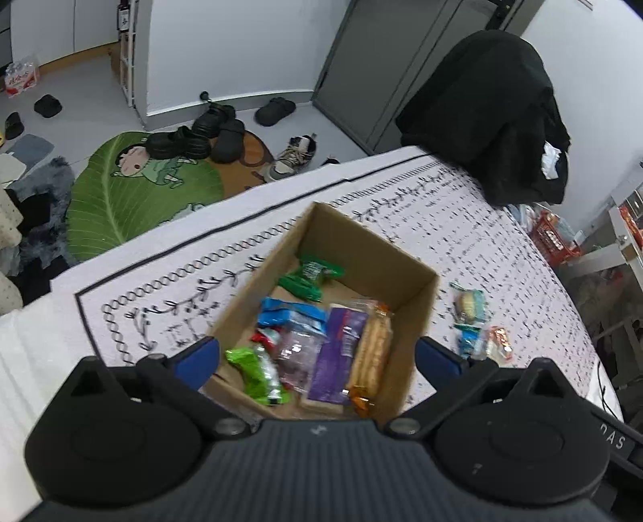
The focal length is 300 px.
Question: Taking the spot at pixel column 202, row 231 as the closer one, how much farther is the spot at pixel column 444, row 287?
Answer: The spot at pixel column 444, row 287 sits 0.076 m further back.

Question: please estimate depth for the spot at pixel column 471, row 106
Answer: The camera is 0.498 m from the spot at pixel column 471, row 106.

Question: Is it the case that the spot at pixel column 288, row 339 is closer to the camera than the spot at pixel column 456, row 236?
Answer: Yes.

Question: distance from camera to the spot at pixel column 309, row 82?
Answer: I'd estimate 1.391 m.

